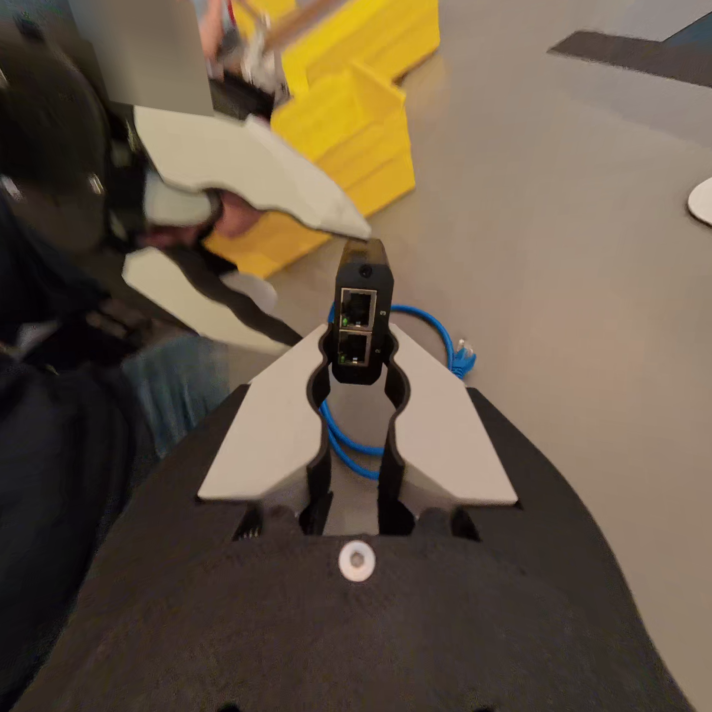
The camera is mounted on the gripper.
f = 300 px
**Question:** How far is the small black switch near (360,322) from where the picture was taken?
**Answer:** Approximately 11.4cm.

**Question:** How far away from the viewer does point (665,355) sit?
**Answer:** Approximately 20.1cm.

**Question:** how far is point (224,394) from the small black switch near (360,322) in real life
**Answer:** Approximately 33.9cm.

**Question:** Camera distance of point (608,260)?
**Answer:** Approximately 24.7cm.

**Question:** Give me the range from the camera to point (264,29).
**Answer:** Approximately 99.8cm.

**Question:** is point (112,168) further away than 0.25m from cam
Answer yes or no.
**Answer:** No.

